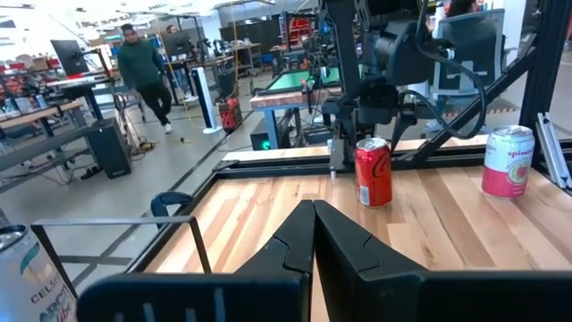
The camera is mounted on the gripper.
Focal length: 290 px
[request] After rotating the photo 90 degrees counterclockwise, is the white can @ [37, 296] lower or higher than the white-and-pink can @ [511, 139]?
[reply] lower
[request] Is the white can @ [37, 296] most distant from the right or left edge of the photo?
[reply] right
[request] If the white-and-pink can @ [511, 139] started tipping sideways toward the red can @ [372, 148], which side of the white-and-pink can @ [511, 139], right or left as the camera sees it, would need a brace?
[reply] left
